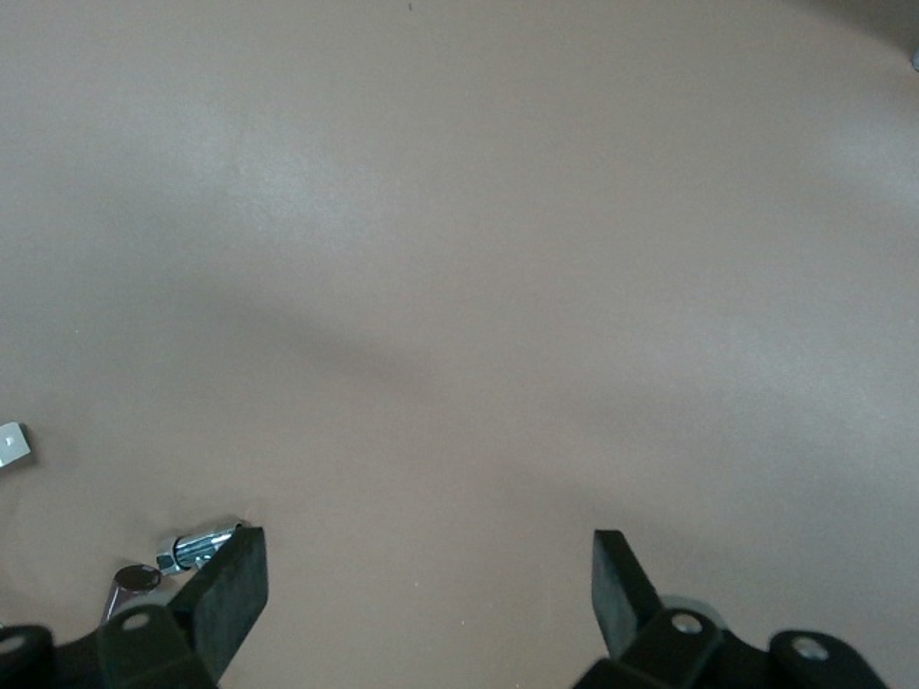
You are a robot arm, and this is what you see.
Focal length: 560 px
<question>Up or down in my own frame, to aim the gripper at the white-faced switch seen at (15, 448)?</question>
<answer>down</answer>
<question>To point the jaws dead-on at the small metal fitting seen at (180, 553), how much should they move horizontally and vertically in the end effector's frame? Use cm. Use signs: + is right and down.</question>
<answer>-18.5, 9.6</answer>
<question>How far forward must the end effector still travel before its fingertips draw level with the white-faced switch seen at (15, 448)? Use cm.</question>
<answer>22.8</answer>
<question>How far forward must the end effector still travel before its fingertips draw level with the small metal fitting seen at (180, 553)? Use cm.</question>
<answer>20.7</answer>
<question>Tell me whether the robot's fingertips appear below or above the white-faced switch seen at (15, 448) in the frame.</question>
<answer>below</answer>
